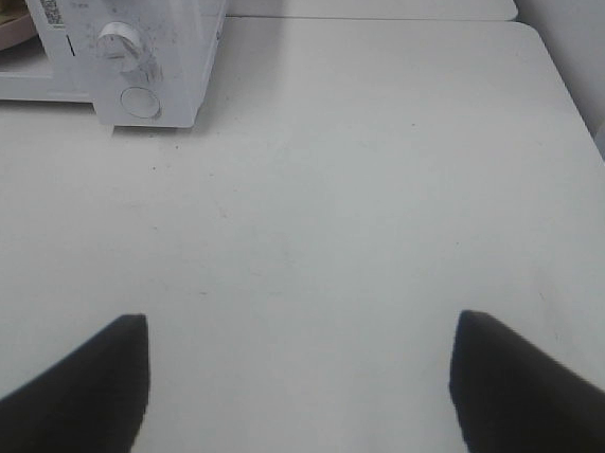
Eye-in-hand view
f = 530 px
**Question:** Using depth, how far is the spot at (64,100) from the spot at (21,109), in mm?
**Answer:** 94

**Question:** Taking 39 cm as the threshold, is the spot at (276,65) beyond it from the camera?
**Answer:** Yes.

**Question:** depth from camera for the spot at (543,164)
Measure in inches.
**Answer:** 20.3

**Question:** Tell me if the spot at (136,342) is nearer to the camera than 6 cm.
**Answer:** No.

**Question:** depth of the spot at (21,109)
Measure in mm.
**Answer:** 563

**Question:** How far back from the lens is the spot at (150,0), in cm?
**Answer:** 41.9

